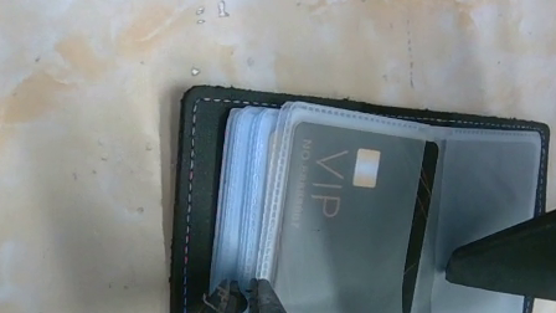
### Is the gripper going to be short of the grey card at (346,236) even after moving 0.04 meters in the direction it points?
no

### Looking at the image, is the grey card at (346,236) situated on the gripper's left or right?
With the gripper as reference, the grey card at (346,236) sits to the right.

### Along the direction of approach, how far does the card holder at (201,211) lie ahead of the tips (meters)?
Looking down the gripper's axis, the fingertips are behind the card holder at (201,211) by 0.016 meters.

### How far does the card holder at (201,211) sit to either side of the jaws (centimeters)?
Measured sideways from the fingers, the position of the card holder at (201,211) is 1.1 centimeters to the left.

